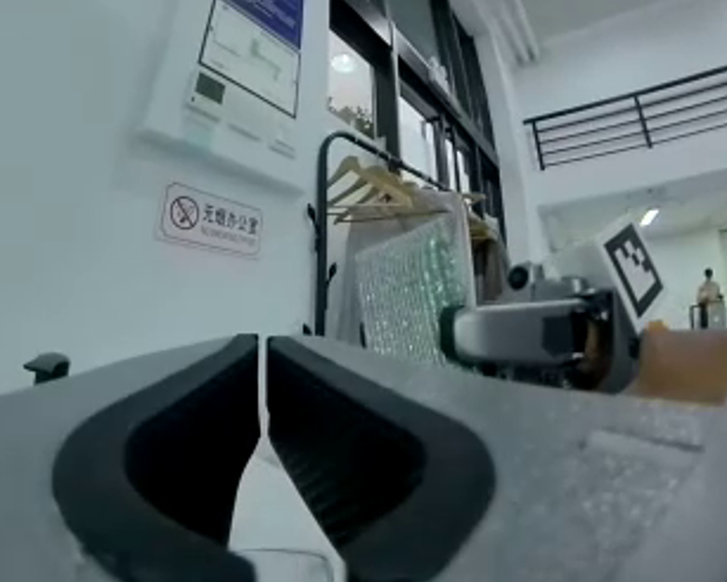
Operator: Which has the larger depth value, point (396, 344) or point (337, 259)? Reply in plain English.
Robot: Of point (396, 344) and point (337, 259), the one farther from the camera is point (337, 259).
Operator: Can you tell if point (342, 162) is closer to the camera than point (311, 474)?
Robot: no
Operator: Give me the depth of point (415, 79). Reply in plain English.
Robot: The z-distance from the camera to point (415, 79) is 233.8 centimeters.
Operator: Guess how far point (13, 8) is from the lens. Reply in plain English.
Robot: Along the camera's viewing axis, point (13, 8) is 26.2 centimeters out.
